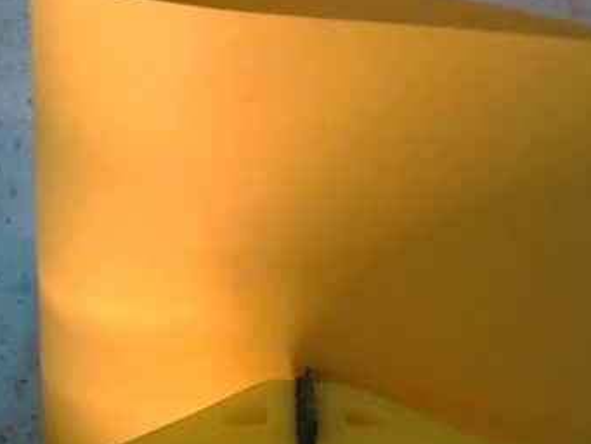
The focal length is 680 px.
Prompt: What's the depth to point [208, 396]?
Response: 0.107 metres.

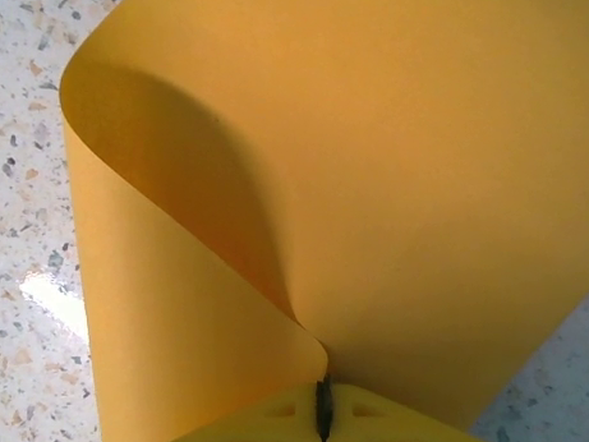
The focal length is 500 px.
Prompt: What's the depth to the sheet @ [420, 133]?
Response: 0.089 metres.

